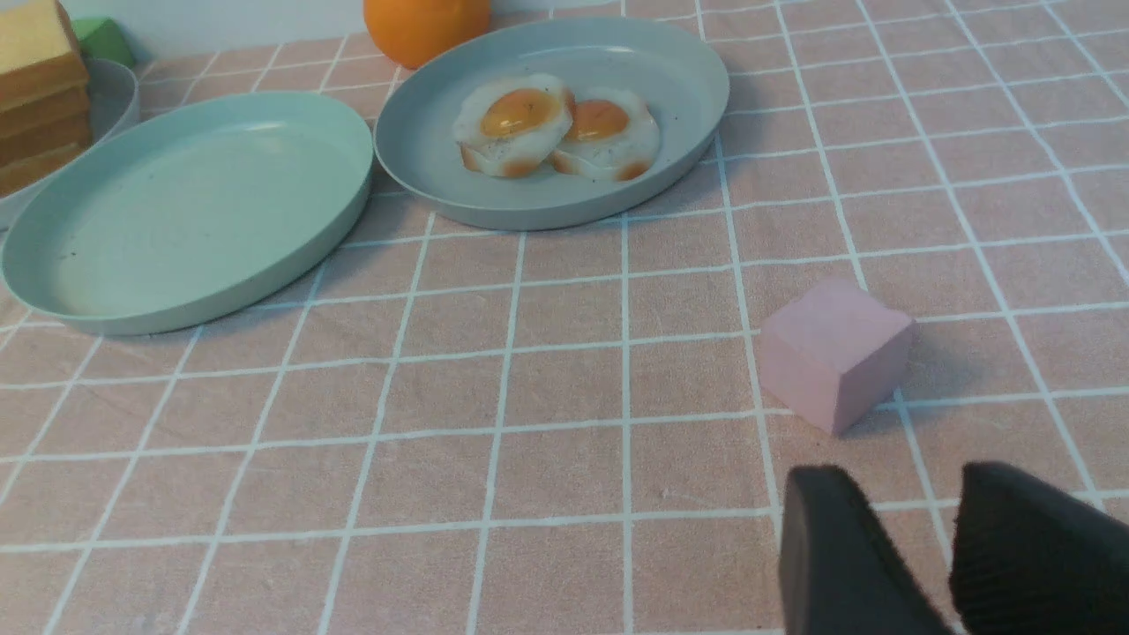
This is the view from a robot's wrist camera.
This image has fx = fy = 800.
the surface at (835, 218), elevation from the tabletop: 0 inches
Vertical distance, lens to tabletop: 9 inches
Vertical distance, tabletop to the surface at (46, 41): 3 inches
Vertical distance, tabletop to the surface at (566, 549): 0 inches
